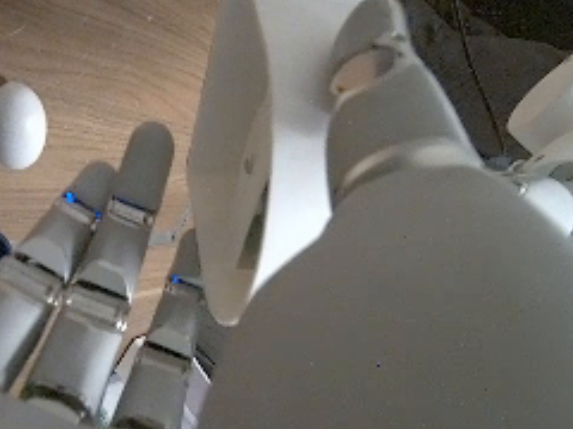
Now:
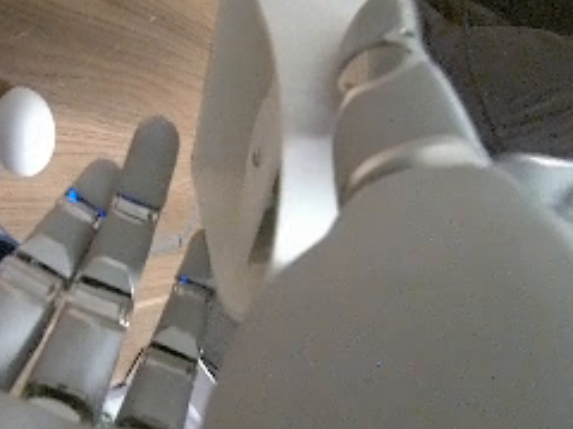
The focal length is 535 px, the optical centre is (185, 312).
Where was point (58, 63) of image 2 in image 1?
[53, 59]
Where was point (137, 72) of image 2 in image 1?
[132, 70]
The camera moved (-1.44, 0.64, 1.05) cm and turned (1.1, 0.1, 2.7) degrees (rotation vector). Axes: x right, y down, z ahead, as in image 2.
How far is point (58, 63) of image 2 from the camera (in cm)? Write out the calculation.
Same point in image 1: (53, 59)
Lens distortion: small, but non-square pixels can throw off triangulation
Depth by eye ≈ 40.0 cm
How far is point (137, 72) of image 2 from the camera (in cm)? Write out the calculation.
Same point in image 1: (132, 70)
Lens distortion: small, but non-square pixels can throw off triangulation
Depth by eye ≈ 47.2 cm
